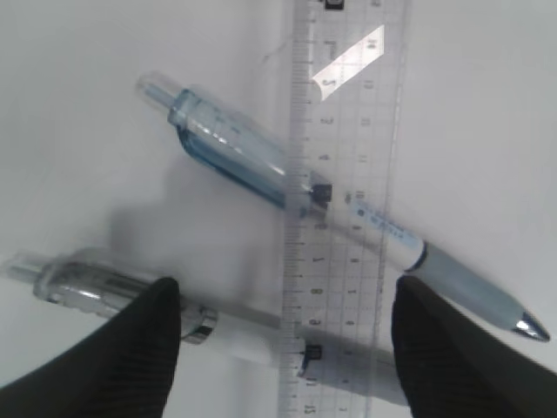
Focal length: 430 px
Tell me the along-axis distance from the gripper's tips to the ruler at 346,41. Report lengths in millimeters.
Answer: 22 millimeters
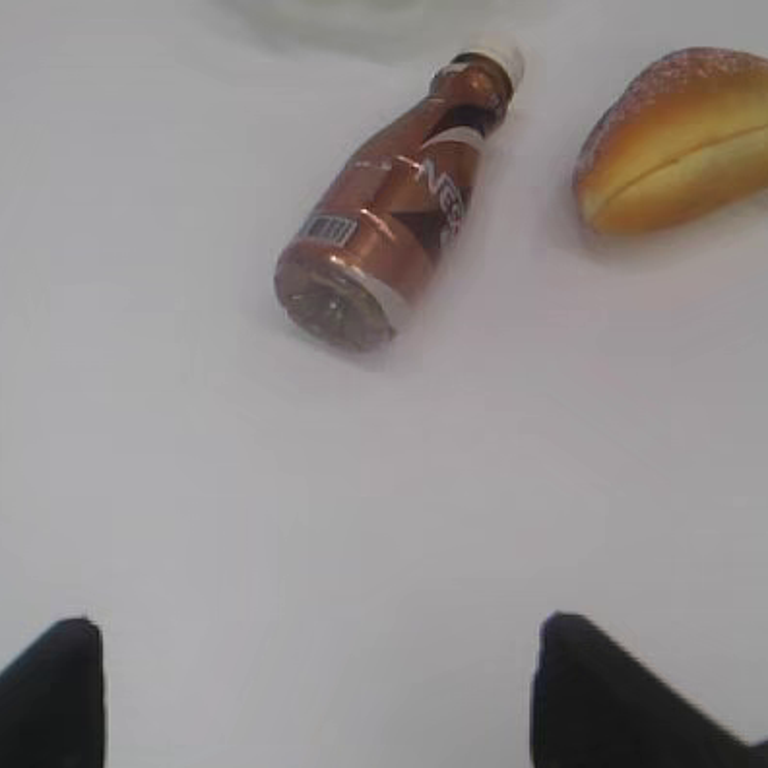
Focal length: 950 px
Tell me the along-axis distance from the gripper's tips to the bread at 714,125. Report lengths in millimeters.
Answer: 307 millimeters
